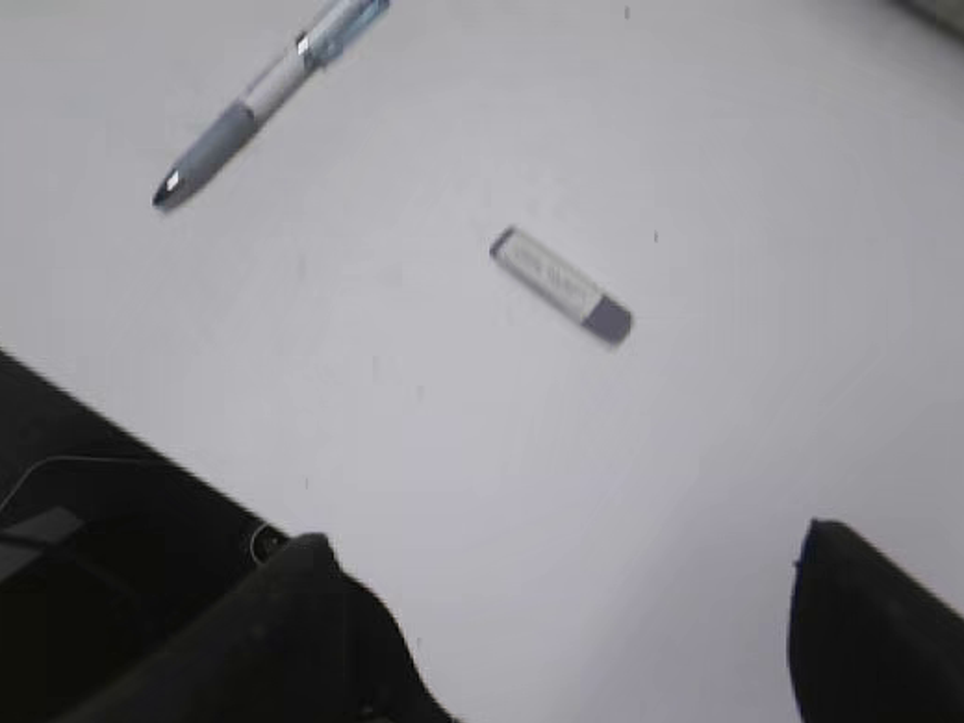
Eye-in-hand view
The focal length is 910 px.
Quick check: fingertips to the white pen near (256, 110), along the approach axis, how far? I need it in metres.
0.276 m

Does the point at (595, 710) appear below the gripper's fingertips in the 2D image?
yes

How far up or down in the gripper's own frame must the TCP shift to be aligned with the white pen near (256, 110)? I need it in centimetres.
up by 3.2 cm

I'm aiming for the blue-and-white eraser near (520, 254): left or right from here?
left

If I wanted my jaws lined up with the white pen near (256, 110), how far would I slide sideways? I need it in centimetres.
left by 11.8 cm

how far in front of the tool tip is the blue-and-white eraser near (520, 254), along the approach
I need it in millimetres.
252 mm

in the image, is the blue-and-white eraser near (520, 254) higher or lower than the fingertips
higher

